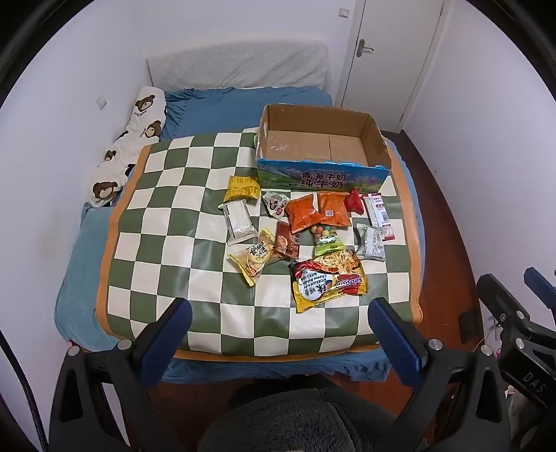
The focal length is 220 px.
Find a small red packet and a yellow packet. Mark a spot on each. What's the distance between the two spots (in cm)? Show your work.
Small red packet: pixel (354, 200), depth ≈ 45.0 cm
Yellow packet: pixel (242, 187), depth ≈ 46.6 cm
Difference across the image ≈ 25.1 cm
Depth difference = 46.6 − 45.0 = 1.6 cm
Straight-line distance = √(difference across the image² + depth difference²) = √(25.1² + 1.6²) = 25.2 cm
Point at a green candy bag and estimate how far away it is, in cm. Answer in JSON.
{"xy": [326, 244], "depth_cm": 42.7}
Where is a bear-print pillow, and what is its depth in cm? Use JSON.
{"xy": [129, 146], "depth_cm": 87.2}
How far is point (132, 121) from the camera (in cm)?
94.3
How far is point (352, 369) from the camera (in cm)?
55.5
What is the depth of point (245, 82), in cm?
126.9
